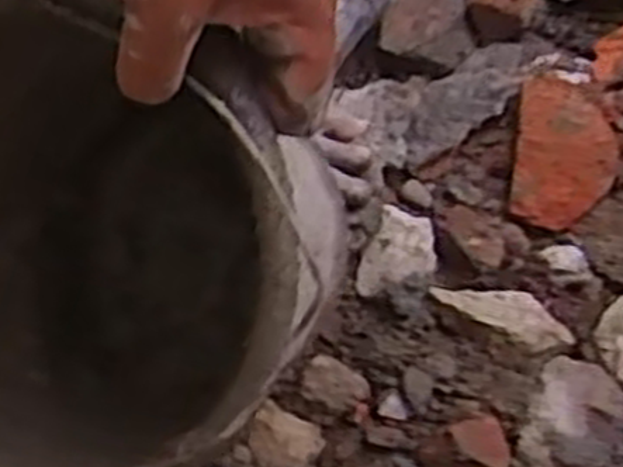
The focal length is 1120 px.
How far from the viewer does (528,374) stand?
77.1 centimetres

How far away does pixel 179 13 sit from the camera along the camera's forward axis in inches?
15.49

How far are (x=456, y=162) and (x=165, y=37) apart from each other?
19.16 inches

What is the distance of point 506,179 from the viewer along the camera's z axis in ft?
2.83

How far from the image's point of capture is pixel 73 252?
606 mm

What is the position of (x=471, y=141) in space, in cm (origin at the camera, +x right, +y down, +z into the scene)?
(11.5, -6.7, 88.2)

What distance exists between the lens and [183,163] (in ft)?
2.03

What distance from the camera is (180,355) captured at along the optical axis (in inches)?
23.32

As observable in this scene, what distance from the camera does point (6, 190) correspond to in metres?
0.58

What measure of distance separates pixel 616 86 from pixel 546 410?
27.0cm

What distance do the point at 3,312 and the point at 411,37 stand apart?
44.9 centimetres

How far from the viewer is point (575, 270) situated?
0.81 metres

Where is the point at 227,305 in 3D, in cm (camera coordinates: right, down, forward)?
(-4.5, 3.8, 58.5)

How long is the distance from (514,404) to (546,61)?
0.30 meters

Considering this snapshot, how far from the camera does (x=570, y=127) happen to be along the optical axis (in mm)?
838

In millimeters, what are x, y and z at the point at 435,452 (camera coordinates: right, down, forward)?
(77, 141, 736)
